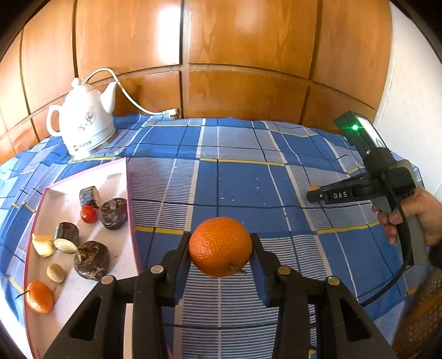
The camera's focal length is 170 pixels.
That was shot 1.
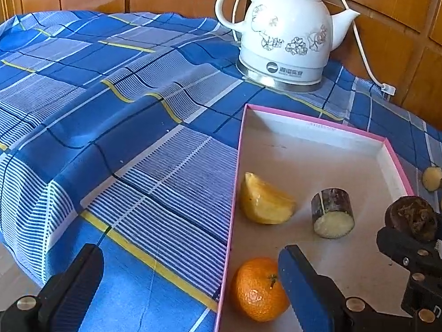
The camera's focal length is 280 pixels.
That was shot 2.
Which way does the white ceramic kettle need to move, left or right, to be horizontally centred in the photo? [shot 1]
right
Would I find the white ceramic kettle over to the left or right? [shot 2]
right
